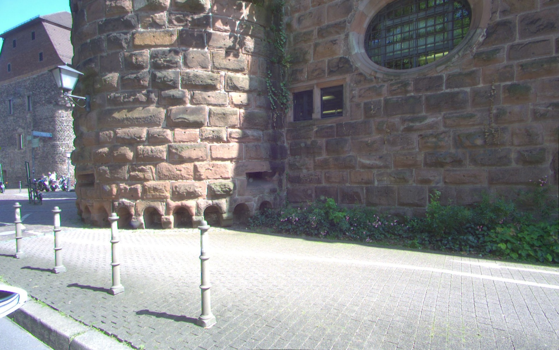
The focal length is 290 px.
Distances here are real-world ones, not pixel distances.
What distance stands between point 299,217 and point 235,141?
2.41 m

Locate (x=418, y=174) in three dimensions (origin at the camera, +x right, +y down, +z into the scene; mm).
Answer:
(3106, -130, 6414)

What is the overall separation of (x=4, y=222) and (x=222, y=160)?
272 inches

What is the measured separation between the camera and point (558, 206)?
520 cm

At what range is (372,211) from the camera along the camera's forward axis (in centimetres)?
689

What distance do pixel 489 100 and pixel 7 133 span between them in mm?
55256

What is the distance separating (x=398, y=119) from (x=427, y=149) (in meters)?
0.90

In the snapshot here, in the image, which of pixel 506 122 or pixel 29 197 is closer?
pixel 506 122

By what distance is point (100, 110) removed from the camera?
7.09 meters

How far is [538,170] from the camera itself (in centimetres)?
536

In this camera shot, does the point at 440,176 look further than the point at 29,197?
No

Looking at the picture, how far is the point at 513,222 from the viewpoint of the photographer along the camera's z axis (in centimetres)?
555

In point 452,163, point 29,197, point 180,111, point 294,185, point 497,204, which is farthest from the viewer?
point 29,197

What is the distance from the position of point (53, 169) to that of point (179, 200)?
38.4 m

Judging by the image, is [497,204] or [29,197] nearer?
[497,204]

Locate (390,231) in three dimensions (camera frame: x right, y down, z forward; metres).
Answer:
(2.30, 1.02, 5.93)

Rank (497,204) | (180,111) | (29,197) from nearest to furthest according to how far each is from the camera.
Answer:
(497,204) < (180,111) < (29,197)

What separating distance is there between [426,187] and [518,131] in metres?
1.89

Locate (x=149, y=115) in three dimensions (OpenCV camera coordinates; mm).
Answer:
(-3031, -1442, 6655)

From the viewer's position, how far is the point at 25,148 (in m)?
38.2

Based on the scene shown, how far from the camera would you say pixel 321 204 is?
6.99m

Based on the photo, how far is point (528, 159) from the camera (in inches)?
212

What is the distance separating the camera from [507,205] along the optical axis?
489 centimetres
